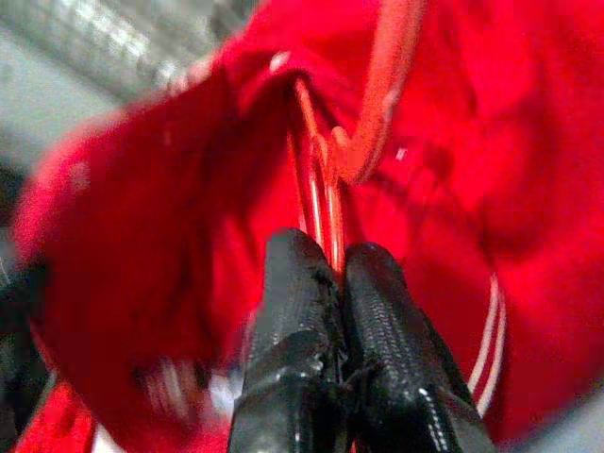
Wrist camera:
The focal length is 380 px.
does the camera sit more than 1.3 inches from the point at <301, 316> yep
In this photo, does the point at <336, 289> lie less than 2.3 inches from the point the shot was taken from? nope
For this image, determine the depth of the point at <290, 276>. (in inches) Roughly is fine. I'd say 3 inches.
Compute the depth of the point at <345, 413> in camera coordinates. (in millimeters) Its depth is about 58 millimeters.
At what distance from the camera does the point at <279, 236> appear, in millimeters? The camera is 87 millimeters from the point at <279, 236>.
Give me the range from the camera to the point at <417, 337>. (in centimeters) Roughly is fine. It's roughly 6 centimeters from the lens.
